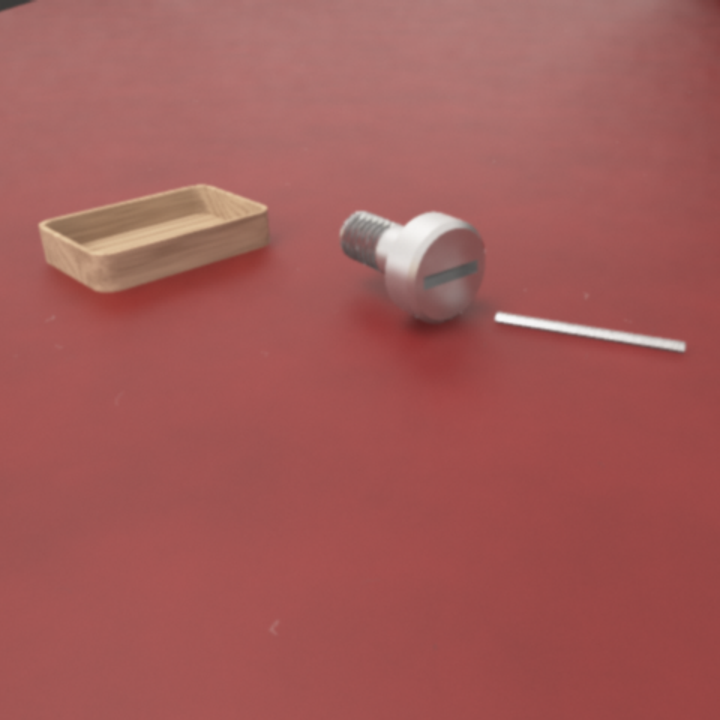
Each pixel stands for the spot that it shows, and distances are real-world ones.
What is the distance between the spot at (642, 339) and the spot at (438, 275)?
8 centimeters
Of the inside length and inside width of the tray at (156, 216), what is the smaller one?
5 centimeters
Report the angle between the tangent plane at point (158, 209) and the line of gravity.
0°
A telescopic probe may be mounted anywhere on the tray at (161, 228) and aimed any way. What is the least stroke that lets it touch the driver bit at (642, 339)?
12 centimeters
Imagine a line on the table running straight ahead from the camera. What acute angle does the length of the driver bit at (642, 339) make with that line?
64°
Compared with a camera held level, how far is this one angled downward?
28°
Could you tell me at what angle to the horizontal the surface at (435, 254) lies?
90°
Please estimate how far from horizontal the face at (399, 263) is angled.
69°
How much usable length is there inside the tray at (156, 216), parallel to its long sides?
8 centimeters
